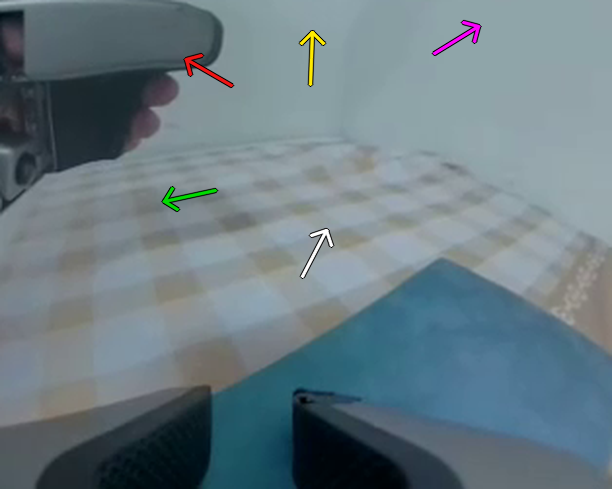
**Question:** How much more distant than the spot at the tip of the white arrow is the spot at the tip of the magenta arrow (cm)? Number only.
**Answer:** 9.3

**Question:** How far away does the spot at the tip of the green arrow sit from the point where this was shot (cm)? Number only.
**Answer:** 30.1

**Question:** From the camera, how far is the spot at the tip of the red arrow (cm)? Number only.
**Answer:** 10.0

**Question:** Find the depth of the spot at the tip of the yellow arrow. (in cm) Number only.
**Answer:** 54.6

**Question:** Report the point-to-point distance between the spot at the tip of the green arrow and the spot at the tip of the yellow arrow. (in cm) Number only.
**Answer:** 50.3

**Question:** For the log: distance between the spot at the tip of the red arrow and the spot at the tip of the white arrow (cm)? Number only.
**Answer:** 19.3

